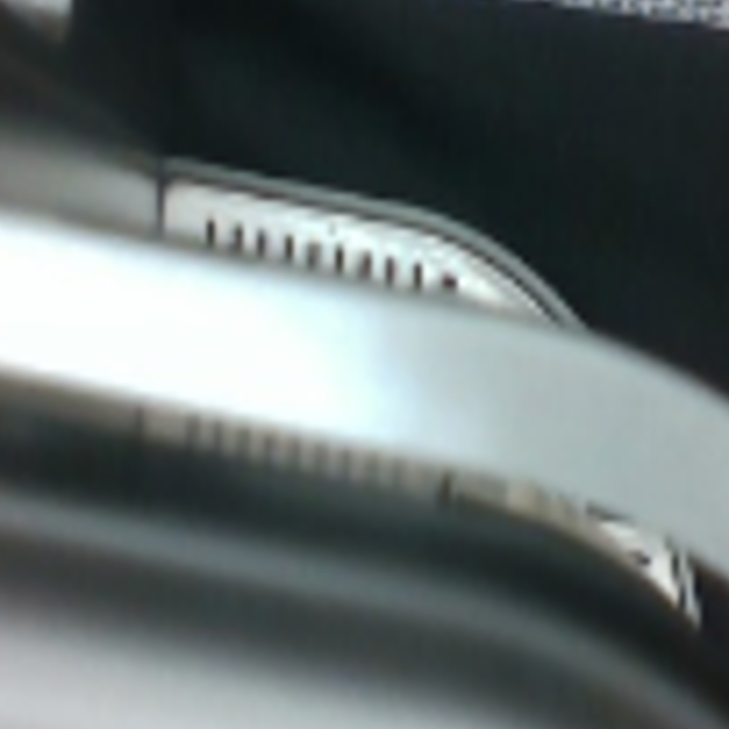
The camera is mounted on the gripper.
Q: In terms of distance from the camera, by what margin does the surface at column 589, row 60 exceed the surface at column 32, row 318 in centimeters?
A: Approximately 28.8cm
Q: Is the surface at column 196, row 167 less than 17cm out from the lens?
A: No
Q: Let me check the distance from the surface at column 561, row 589 to the surface at column 225, row 217. Report lengths in centimeters.
A: Approximately 27.4cm
